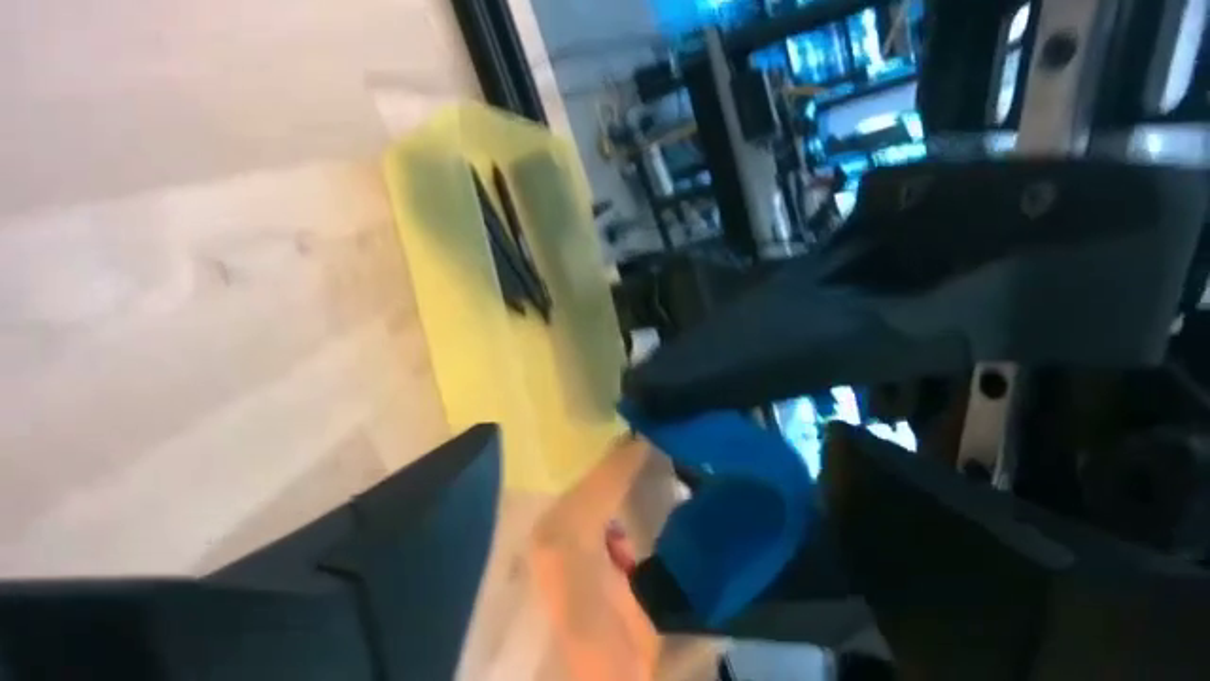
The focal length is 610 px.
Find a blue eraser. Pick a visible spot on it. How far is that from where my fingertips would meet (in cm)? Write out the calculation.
Where the fingertips would meet: at (666, 453), depth ~ 11.0 cm
Blue eraser: at (734, 496), depth ~ 10.1 cm
Forward = object depth - fingertip depth = 10.1 - 11.0 = -0.9 cm
Right of the fingertips ~ 1.0 cm
Down from the fingertips ~ 0.6 cm
Total distance = sqrt(forward**2 + right**2 + down**2) = sqrt((-0.9)**2 + 1.0**2 + 0.6**2) = 1.5 cm
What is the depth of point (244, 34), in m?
0.317
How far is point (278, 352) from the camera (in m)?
0.301
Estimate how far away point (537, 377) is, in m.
0.523
